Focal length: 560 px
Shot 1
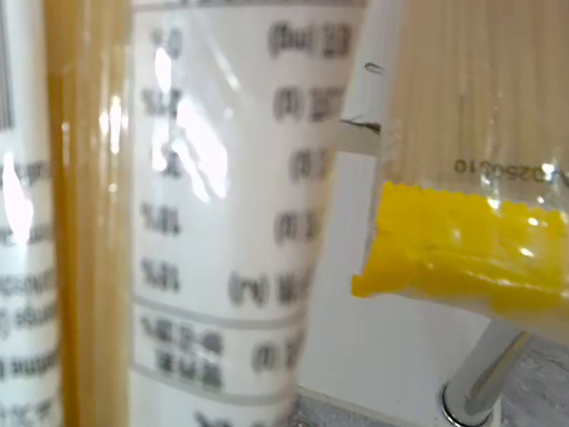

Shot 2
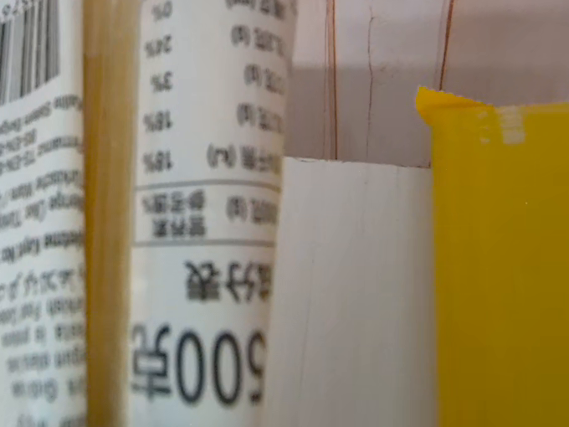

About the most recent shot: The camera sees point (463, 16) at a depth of 14.2 inches.
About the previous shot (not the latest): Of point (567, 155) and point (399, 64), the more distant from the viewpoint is point (399, 64).
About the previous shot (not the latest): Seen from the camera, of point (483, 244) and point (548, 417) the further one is point (548, 417).
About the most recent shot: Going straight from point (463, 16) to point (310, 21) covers 3.5 inches.
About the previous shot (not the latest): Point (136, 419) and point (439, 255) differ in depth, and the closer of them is point (136, 419).
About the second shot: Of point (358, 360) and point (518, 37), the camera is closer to point (358, 360).
